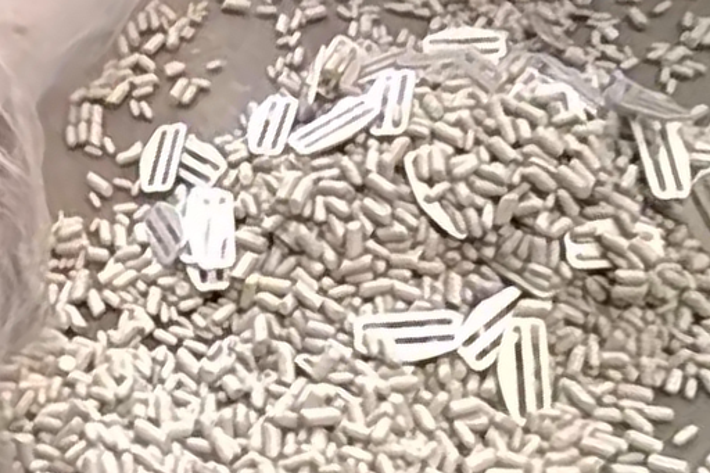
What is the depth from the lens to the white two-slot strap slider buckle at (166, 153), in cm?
63.9
